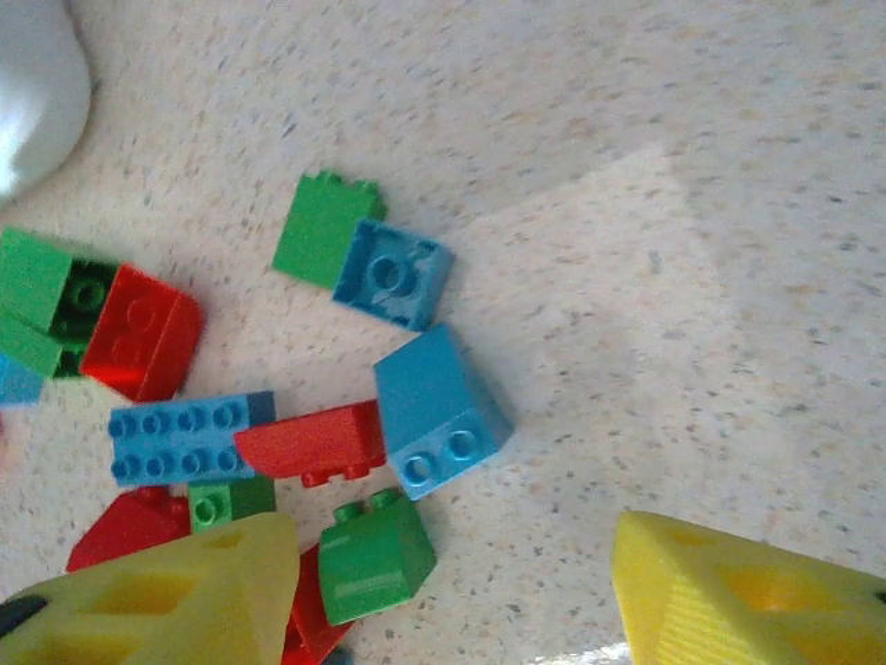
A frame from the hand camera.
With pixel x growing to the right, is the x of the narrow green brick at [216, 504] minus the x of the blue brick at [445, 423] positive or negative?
Negative.
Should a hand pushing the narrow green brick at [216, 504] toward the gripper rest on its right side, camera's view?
No.
